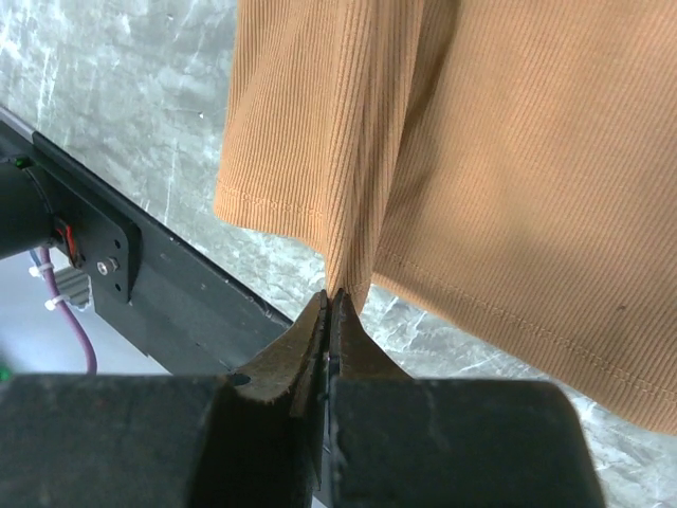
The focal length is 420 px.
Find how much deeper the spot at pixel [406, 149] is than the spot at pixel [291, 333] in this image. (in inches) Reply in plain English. About 1.8 inches further away.
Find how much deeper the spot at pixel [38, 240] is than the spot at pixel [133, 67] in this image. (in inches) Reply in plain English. About 3.0 inches further away.
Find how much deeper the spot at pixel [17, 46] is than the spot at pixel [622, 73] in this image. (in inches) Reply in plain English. About 5.9 inches further away.
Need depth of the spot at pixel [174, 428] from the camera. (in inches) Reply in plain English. About 1.2 inches.
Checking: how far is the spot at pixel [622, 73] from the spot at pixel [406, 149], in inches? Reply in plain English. That's roughly 2.6 inches.
